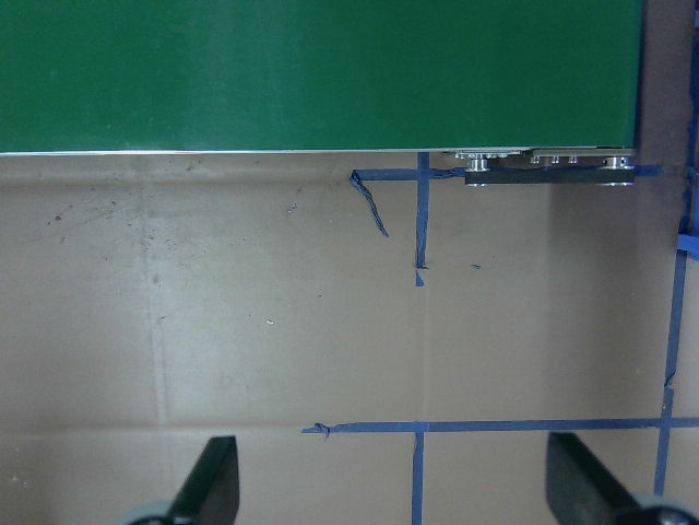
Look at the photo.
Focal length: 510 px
lens-to-surface at (547, 391) distance (cm) = 48.3
true distance the surface at (170, 289) to the surface at (665, 156) (cm) = 46.1
measured depth of the surface at (665, 156) (cm) = 45.0
distance the surface at (547, 391) to the surface at (132, 288) (cm) = 40.1
the surface at (170, 289) depth estimate (cm) = 46.8
